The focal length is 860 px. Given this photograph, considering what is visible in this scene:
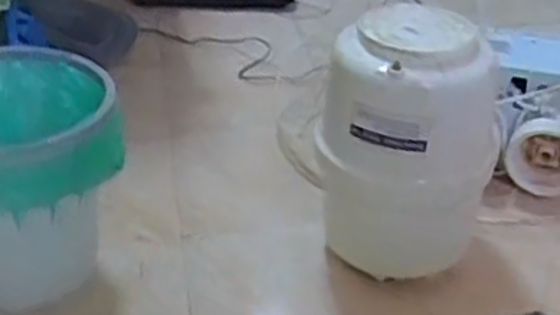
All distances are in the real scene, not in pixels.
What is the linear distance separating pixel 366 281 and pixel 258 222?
0.233m

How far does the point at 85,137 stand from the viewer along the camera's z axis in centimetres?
99.3

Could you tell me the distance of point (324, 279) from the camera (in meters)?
1.158

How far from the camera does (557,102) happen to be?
4.046 feet

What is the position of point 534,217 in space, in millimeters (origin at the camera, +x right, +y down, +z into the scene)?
(383, 91, 1267)

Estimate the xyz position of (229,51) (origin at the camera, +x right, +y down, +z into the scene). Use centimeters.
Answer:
(-10.2, -21.6, 173.9)

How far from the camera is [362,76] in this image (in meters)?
1.009

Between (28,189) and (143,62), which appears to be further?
(143,62)

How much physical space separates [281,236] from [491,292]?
0.304 meters

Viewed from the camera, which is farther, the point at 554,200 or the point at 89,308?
the point at 554,200

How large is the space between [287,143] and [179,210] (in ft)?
0.738

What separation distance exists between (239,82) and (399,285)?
0.616 metres

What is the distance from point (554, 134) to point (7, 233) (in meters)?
0.782

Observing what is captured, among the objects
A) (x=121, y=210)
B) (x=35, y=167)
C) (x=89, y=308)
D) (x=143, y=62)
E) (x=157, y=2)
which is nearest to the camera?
(x=35, y=167)

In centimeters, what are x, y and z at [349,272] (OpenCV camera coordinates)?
(9.4, 15.6, 115.9)

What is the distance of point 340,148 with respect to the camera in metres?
1.037

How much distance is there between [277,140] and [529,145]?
414 millimetres

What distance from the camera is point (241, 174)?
1.381 m

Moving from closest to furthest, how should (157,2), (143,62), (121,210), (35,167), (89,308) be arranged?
1. (35,167)
2. (89,308)
3. (121,210)
4. (143,62)
5. (157,2)

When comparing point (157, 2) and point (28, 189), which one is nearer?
point (28, 189)

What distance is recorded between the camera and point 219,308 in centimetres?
114.0

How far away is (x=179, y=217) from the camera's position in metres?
1.298

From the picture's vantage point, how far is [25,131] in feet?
3.686
